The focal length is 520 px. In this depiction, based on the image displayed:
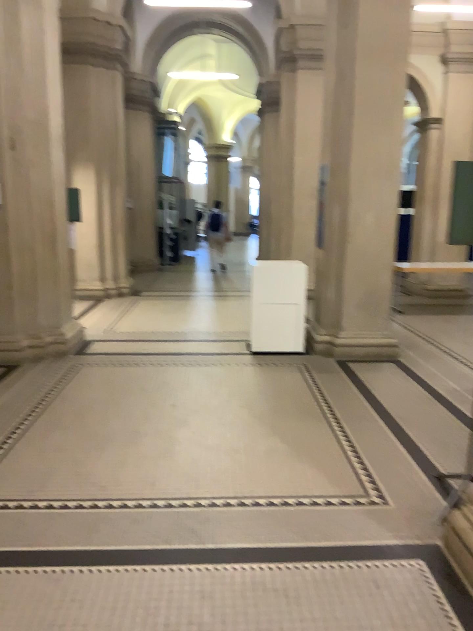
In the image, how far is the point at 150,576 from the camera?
226 centimetres

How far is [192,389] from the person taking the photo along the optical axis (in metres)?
4.58

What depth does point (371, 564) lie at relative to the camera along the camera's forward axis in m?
2.35

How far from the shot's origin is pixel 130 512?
2711 mm

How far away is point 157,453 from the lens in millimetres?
3373

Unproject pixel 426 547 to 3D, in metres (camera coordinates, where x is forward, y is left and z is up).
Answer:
(2.45, -0.89, -1.12)

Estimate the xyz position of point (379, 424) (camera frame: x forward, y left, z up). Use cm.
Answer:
(388, -106, -85)

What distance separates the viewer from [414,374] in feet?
16.3

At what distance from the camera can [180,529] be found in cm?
258

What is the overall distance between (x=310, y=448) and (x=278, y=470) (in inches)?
15.3

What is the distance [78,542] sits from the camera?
247cm

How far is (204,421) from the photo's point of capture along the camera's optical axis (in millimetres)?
3893

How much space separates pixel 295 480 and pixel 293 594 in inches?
36.0

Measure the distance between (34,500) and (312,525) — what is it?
4.85 ft

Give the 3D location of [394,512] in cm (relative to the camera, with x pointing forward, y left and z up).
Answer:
(275, -83, -107)

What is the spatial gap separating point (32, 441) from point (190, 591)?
72.1 inches
